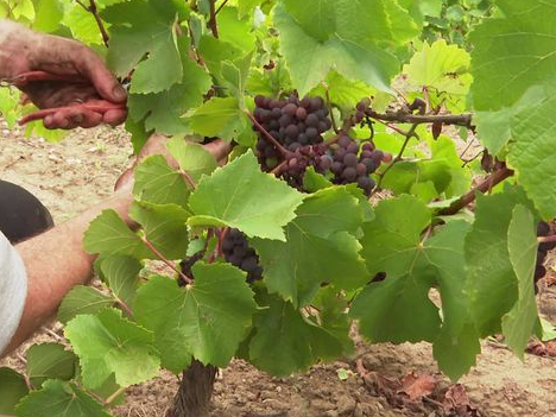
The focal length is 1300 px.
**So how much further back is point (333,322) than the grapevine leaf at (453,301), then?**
0.21 metres

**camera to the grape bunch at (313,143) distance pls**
1.37 metres

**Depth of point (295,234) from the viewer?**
1.33 metres

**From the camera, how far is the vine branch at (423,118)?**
1.39 metres

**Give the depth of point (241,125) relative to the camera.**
1.39 metres

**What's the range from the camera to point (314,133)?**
1.36 metres

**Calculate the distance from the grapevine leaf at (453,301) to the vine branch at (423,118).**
0.20 metres

